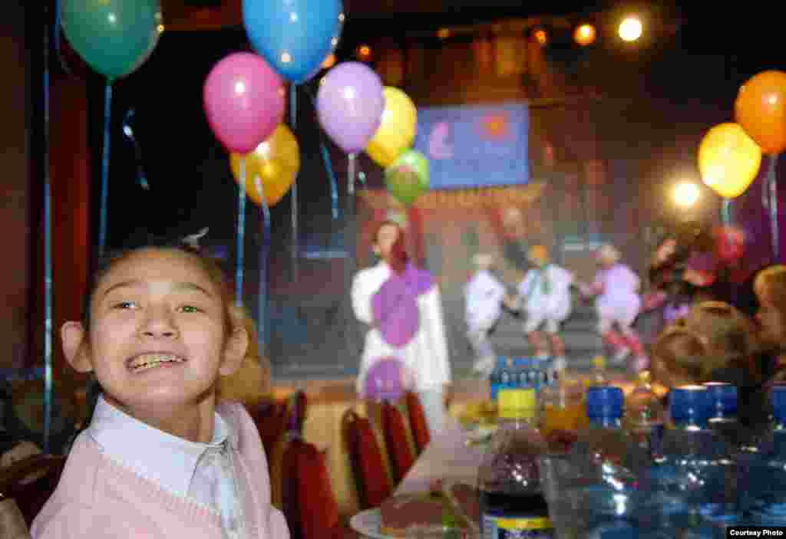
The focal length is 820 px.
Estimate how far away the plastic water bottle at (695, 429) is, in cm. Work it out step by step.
Edges: (705, 383), (689, 491)
True span ≈ 13.3 cm
Span in the image = sqrt((705 - 689)^2 + (491 - 383)^2) = 109 px
Depth = focal length * true span / span in the image = 820 * 13.3 / 109 = 100.1 cm
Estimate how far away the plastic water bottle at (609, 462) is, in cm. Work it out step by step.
Edges: (613, 386), (591, 538)
True span ≈ 18.3 cm
Span in the image = sqrt((613 - 591)^2 + (538 - 386)^2) = 154 px
Depth = focal length * true span / span in the image = 820 * 18.3 / 154 = 97.4 cm
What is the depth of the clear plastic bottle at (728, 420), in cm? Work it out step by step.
Edges: (720, 383), (729, 450)
True span ≈ 9.1 cm
Span in the image = sqrt((729 - 720)^2 + (450 - 383)^2) = 68 px
Depth = focal length * true span / span in the image = 820 * 9.1 / 68 = 109.7 cm
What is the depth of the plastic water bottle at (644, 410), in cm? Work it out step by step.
Edges: (649, 371), (647, 457)
True span ≈ 18.1 cm
Span in the image = sqrt((649 - 647)^2 + (457 - 371)^2) = 86 px
Depth = focal length * true span / span in the image = 820 * 18.1 / 86 = 172.6 cm
